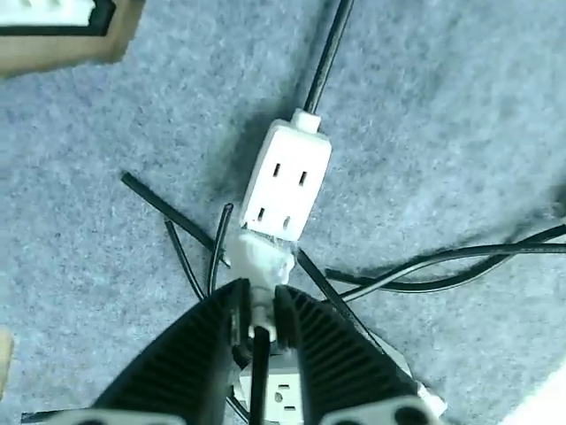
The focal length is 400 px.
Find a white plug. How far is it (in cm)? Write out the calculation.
Location: (292, 163)
Endpoints: (255, 163), (320, 184)
Size in pixels = sqrt((320 - 255)^2 + (184 - 163)^2) = 68 px
Real size ≈ 2.9 cm
Distance = focal length * real size / size in pixels = 400 * 2.9 / 68 = 17.1 cm
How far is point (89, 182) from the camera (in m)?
0.19
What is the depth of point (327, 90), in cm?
17.9
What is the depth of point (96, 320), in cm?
22.3
